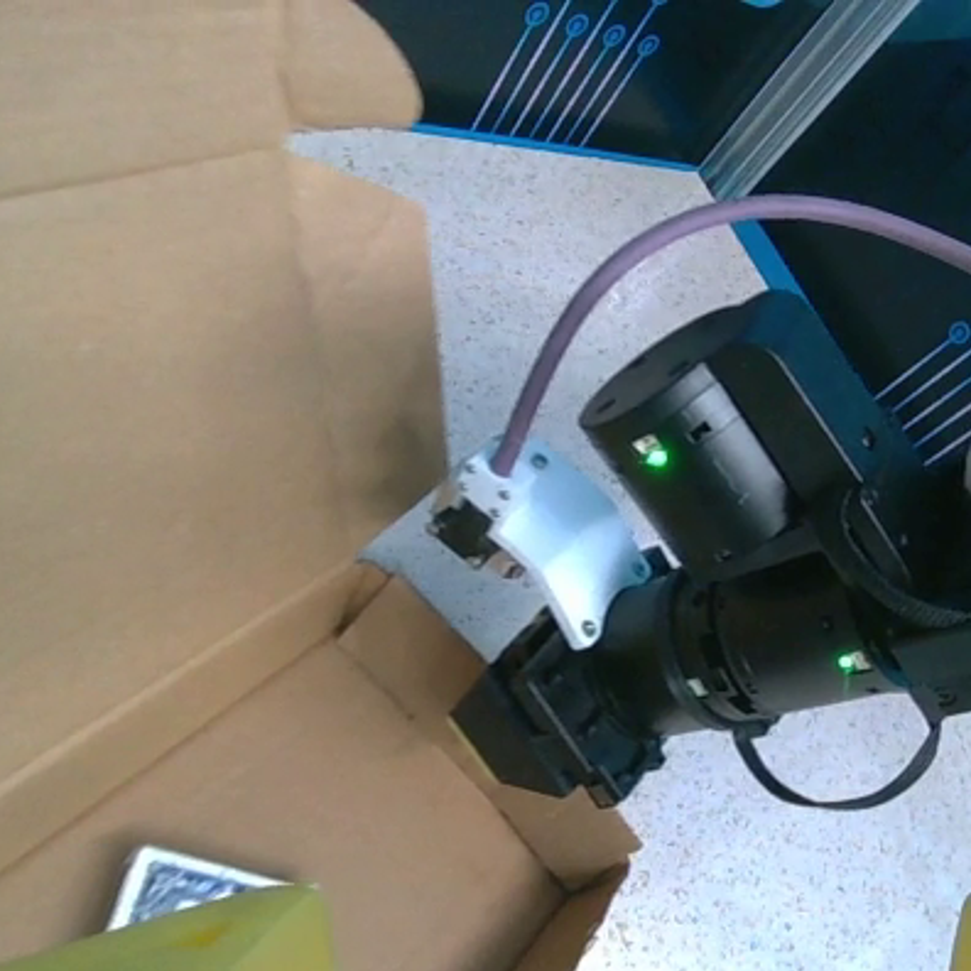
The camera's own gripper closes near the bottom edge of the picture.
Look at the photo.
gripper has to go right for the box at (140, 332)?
no

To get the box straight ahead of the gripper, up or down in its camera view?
up

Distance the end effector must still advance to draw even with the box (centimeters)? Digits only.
21.4

